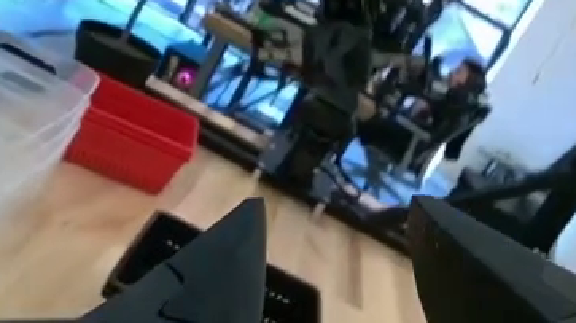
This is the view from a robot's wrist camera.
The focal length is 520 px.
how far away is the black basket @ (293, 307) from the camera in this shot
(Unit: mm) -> 445 millimeters
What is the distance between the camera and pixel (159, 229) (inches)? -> 17.0 inches
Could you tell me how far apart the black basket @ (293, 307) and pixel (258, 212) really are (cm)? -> 36.6 centimeters
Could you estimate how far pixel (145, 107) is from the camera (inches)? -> 25.0 inches
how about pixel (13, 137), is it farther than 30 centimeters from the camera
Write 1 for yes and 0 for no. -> 1
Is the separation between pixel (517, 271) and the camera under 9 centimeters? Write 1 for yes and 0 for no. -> 1
